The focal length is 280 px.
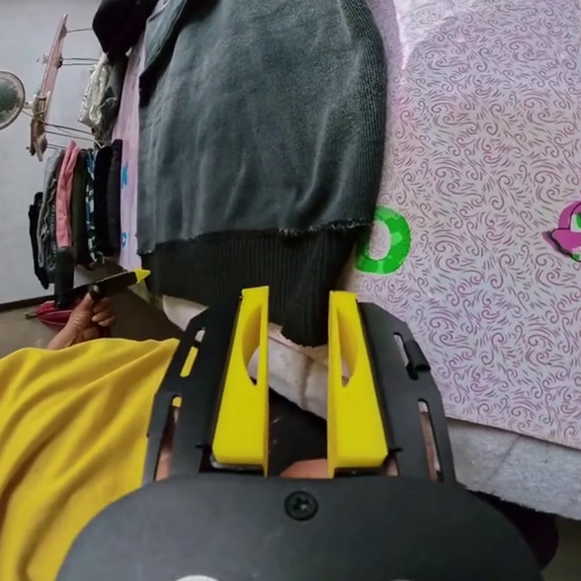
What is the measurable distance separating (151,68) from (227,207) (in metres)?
0.517

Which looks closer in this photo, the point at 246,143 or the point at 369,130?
the point at 369,130

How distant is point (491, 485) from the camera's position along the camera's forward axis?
13.4cm

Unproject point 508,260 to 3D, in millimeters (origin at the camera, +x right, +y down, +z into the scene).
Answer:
(119, -16, 123)

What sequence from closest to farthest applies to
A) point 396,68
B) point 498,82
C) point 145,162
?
point 498,82, point 396,68, point 145,162

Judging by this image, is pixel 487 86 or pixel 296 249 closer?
pixel 487 86

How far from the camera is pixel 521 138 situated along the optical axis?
0.106m

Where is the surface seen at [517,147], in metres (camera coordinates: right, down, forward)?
(0.124, -0.078, 0.109)

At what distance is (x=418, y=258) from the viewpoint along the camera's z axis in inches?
6.16

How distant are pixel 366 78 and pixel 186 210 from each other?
308 mm

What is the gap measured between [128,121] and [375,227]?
1.010 metres

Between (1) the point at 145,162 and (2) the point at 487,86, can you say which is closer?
(2) the point at 487,86

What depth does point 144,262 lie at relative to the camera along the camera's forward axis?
554mm

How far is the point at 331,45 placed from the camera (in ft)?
0.578

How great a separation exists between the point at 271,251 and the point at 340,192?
0.098m

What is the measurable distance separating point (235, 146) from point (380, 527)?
0.315 m

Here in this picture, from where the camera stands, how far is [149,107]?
532 millimetres

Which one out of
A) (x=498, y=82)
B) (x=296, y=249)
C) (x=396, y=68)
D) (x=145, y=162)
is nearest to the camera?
(x=498, y=82)

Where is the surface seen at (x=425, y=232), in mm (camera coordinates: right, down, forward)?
(81, -35, 152)

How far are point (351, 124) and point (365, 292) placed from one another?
11.8cm

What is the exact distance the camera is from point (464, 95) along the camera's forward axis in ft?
0.403

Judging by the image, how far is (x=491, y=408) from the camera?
0.130 meters

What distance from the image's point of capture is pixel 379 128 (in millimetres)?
160
